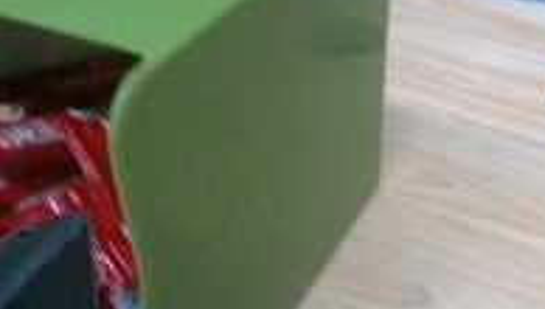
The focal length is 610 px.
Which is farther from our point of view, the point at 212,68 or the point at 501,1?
the point at 501,1

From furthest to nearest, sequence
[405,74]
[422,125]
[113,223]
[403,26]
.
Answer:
1. [403,26]
2. [405,74]
3. [422,125]
4. [113,223]

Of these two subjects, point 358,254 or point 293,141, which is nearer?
point 293,141

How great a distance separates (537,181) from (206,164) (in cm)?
18.7

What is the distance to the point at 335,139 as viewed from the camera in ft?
0.69

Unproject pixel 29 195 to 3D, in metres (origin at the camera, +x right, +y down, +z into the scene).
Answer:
(-0.072, 0.012, 0.181)

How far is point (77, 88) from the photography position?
0.698ft

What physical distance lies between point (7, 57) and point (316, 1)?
0.381ft

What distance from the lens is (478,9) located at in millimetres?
393

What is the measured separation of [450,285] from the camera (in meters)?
0.23

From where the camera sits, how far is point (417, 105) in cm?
32.0

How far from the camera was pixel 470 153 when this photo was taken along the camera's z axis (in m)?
0.29

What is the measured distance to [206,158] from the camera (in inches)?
5.40

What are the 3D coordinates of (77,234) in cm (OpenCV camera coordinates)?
(-2.7, 1.1, 8.5)

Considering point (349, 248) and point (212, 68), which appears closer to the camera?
point (212, 68)

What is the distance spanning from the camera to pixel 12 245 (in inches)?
3.16

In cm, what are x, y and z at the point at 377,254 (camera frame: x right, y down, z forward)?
(4.3, 4.1, 24.4)

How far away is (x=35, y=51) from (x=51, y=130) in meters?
0.05

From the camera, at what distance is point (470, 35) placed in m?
0.37

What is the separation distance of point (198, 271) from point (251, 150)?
33mm

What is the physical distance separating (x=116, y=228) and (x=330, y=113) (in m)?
0.08

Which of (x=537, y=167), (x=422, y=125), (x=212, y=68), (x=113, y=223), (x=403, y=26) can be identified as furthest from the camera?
(x=403, y=26)

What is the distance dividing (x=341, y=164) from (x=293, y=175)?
0.04 metres
